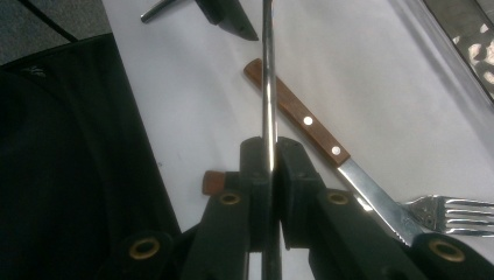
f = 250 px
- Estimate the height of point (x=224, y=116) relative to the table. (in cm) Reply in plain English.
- Relative to the table, the height of point (x=224, y=116) is 0.0 cm.
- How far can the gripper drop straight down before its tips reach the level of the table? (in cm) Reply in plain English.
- The tool tip's height over the table is 6.6 cm.
